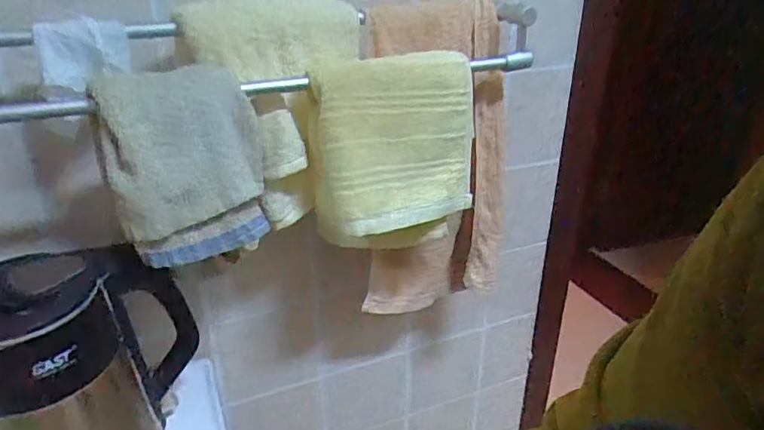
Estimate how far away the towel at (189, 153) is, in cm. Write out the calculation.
Endpoints: (169, 70), (197, 262)
True size ≈ 18.1 cm
Size in pixels = √((197 - 169)² + (262 - 70)²) = 194 px
Focal length ≈ 540 px
Depth = focal length × true size / size in pixels = 540 × 18.1 / 194 = 50.4 cm
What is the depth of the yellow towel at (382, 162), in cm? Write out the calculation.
Endpoints: (393, 55), (393, 248)
True size ≈ 20.9 cm
Size in pixels = 248 - 55 = 193 px
Depth = focal length × true size / size in pixels = 540 × 20.9 / 193 = 58.5 cm
